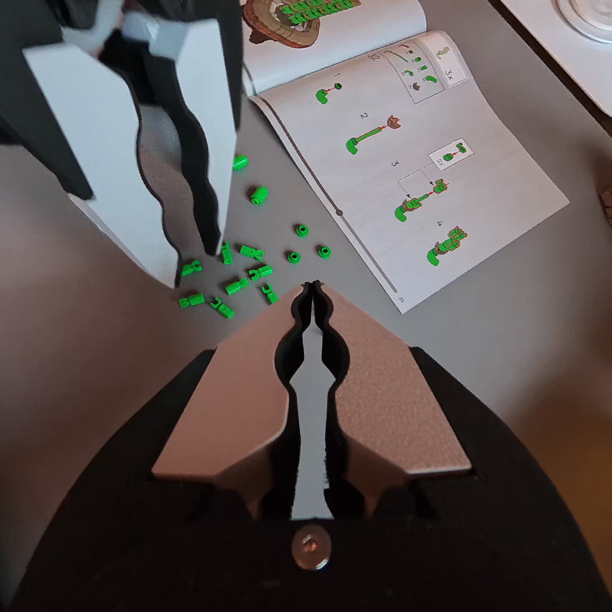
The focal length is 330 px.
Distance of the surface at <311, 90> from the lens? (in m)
Approximately 0.253m

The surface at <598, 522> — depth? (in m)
Approximately 0.191m

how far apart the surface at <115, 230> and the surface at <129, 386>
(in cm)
Approximately 9.6cm

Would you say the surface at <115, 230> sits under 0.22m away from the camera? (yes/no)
Yes

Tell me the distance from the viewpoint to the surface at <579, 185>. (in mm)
Approximately 265mm

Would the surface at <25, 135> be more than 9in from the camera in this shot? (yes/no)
No

